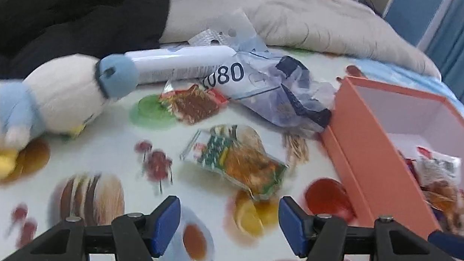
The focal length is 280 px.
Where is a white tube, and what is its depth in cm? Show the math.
Pixel: (190, 62)
Edge pixels: (179, 47), (183, 79)
Apparent size = sqrt((183 - 179)^2 + (79 - 47)^2) = 32 px
Real size ≈ 5.7 cm
Distance from the camera = focal length * real size / apparent size = 280 * 5.7 / 32 = 49.9 cm
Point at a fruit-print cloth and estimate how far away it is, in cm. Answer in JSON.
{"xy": [92, 176], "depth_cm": 33.4}
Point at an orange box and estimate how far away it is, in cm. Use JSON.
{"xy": [360, 139], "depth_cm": 37.2}
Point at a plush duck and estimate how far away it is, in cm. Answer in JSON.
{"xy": [65, 92], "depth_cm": 30.4}
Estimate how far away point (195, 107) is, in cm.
45.2
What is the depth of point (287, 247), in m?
0.318
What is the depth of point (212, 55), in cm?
48.8
